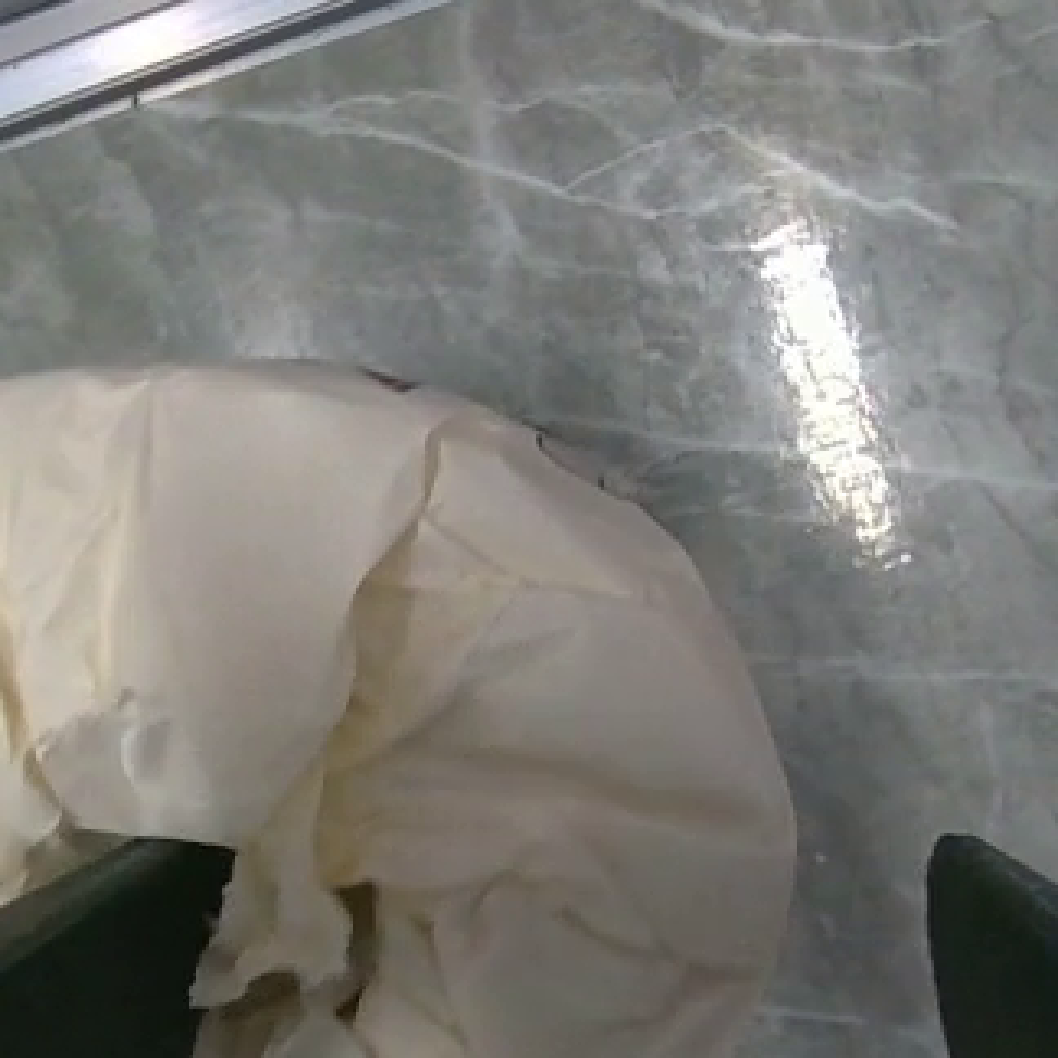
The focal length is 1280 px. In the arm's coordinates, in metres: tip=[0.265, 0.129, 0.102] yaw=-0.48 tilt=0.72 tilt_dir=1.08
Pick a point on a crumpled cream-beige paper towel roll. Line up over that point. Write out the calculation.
Crumpled cream-beige paper towel roll: pixel (465, 733)
Where the gripper would land: (571, 858)
Error right in the image ≈ -0.009 m
Error up in the image ≈ 0.019 m
Image right, in the arm's axes = (cos(yaw), sin(yaw)) = (cos(-0.48), sin(-0.48)) = (0.887, -0.462)
Image up, in the arm's axes = (-sin(yaw), cos(yaw)) = (0.462, 0.887)
Move = error right × image right + error up × image up = -0.009 × (0.887, -0.462) + 0.019 × (0.462, 0.887) = (0.001, 0.021) m
Goal = tip + move = (0.265, 0.129) + (0.001, 0.021) = (0.266, 0.150) m
Length of the move = √(0.001² + 0.021²) = 0.021 m
Lined up already (within 0.02 m)? 0.021 ≥ 0.02, so no
